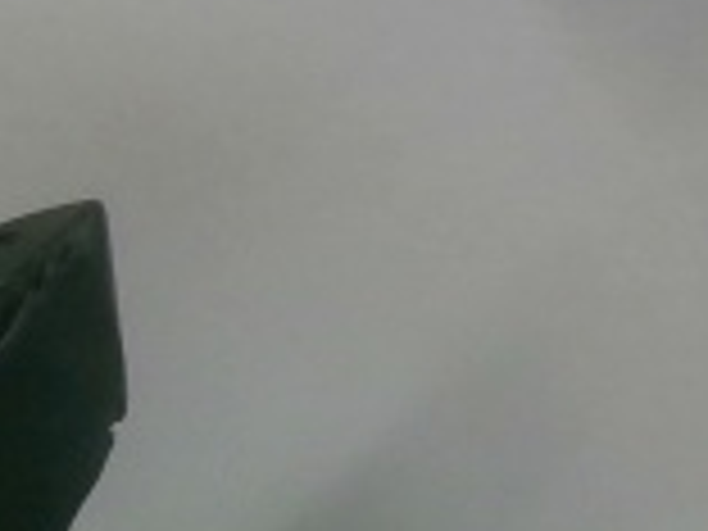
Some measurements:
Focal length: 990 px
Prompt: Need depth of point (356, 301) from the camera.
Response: 7.0 inches

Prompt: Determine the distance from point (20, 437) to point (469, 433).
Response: 3.9 inches

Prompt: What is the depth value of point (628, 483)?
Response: 6.4 inches

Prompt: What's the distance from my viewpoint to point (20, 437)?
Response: 3.1 inches

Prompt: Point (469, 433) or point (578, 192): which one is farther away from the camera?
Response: Point (578, 192)

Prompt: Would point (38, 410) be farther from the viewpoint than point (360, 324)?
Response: No

